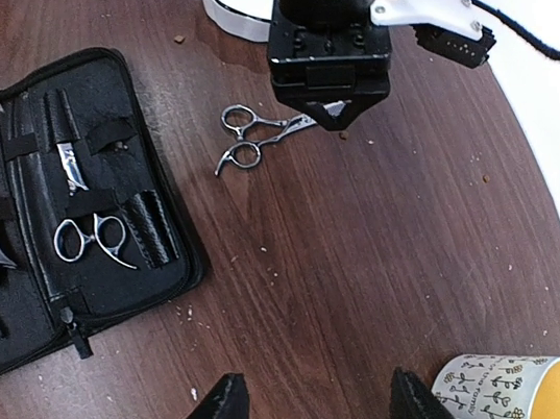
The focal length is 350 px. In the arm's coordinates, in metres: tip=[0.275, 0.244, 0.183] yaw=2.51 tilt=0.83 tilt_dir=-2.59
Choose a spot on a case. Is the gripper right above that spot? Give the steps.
Case: pixel (41, 302)
Where the gripper would land: (231, 348)
Offset right in the image ~ -0.144 m
Offset up in the image ~ 0.021 m
Image right, in the arm's axes = (cos(yaw), sin(yaw)) = (cos(2.51), sin(2.51)) = (-0.807, 0.590)
Image up, in the arm's axes = (-sin(yaw), cos(yaw)) = (-0.590, -0.807)
Move = offset right * image right + offset up * image up = -0.144 * (-0.807, 0.590) + 0.021 * (-0.590, -0.807) = (0.104, -0.102) m
Goal = tip + move = (0.275, 0.244) + (0.104, -0.102) = (0.379, 0.142) m
Length of the move = sqrt(0.104**2 + (-0.102)**2) = 0.146 m
Lined up (within 0.02 m)? 0.146 >= 0.02, so no
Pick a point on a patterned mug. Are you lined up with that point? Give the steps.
Patterned mug: pixel (518, 403)
Where the gripper would land: (231, 348)
Offset right in the image ~ 0.179 m
Offset up in the image ~ -0.052 m
Image right, in the arm's axes = (cos(yaw), sin(yaw)) = (cos(2.51), sin(2.51)) = (-0.807, 0.590)
Image up, in the arm's axes = (-sin(yaw), cos(yaw)) = (-0.590, -0.807)
Move = offset right * image right + offset up * image up = 0.179 * (-0.807, 0.590) + (-0.052) * (-0.590, -0.807) = (-0.114, 0.148) m
Goal = tip + move = (0.275, 0.244) + (-0.114, 0.148) = (0.161, 0.392) m
Length of the move = sqrt((-0.114)**2 + 0.148**2) = 0.187 m
Lined up (within 0.02 m)? 0.187 >= 0.02, so no
